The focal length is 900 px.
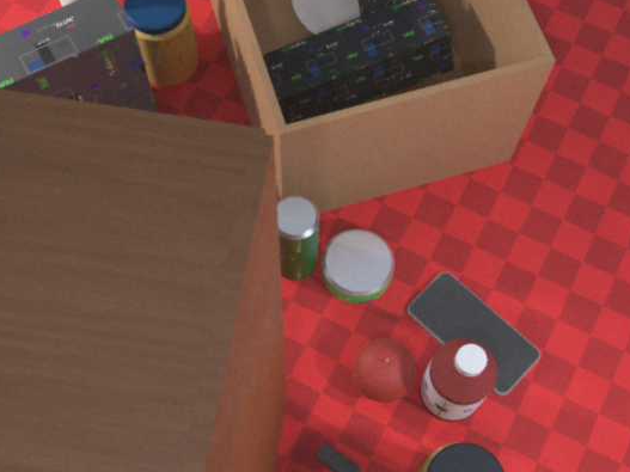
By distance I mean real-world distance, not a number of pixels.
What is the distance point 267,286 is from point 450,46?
23.75 inches

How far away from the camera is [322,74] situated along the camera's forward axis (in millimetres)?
1074

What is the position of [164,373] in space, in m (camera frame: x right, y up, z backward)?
(-0.071, -0.065, -0.420)

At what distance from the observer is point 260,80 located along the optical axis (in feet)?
3.118

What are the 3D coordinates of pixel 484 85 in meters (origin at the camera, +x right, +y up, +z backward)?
(0.178, 0.158, -0.952)

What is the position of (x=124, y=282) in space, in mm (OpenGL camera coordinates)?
(-93, -23, -437)

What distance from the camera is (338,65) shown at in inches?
42.33

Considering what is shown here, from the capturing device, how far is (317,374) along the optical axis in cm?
103.9

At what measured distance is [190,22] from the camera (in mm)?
1115

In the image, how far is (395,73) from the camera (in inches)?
42.99

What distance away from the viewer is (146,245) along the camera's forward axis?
0.445 metres

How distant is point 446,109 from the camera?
974 millimetres

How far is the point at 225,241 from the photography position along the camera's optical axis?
44.7 cm
